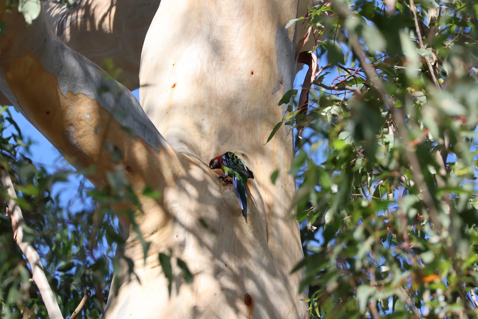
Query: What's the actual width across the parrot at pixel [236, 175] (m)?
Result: Around 0.106 meters
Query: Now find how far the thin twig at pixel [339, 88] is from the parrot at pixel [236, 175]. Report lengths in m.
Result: Around 0.465 meters
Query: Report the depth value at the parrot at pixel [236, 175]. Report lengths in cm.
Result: Around 259.7 centimeters
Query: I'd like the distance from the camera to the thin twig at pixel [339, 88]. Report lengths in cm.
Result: Around 253.7 centimeters
